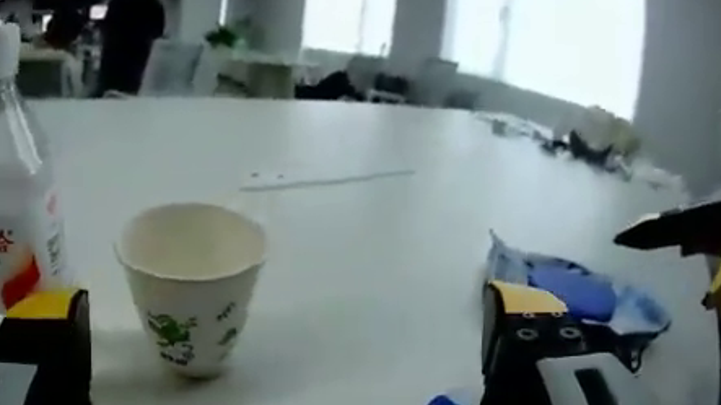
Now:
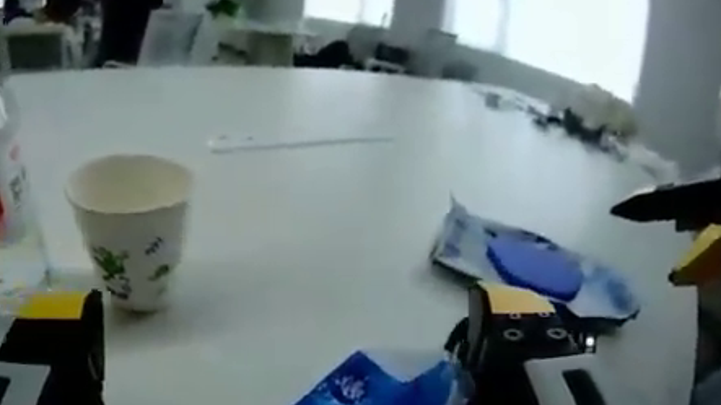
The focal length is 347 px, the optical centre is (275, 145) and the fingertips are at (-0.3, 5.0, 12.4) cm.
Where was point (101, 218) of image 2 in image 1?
[165, 284]
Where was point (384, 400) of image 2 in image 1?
out of view
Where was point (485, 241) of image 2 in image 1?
[526, 273]
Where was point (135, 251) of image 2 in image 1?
[206, 318]
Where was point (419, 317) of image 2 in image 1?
[470, 354]
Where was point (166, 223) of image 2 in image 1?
[240, 286]
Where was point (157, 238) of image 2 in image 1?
[230, 302]
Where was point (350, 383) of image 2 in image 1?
out of view
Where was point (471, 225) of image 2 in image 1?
[512, 259]
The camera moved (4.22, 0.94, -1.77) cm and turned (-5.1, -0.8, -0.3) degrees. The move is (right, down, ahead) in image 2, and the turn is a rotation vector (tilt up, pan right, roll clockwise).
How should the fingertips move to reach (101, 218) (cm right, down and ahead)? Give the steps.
In image 1: (165, 284)
Lens distortion: too large to triangulate
Estimated depth: about 15.0 cm
Right of the camera: about -8.4 cm
Down from the camera: about 3.5 cm
Offset = (right, down, depth) - fingertips = (-8.4, 3.5, 15.0) - (-0.3, 5.0, 12.4) = (-8.1, -1.5, 2.6) cm
If I closed now, would that point be between the fingertips? no
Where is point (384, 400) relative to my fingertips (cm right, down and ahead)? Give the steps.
In image 1: out of view, so can't triangulate
Estimated depth: about 13.1 cm
Right of the camera: about 5.4 cm
Down from the camera: about 12.6 cm
Offset = (right, down, depth) - fingertips = (5.4, 12.6, 13.1) - (-0.3, 5.0, 12.4) = (5.7, 7.6, 0.7) cm
If I closed now, would that point be between the fingertips? no
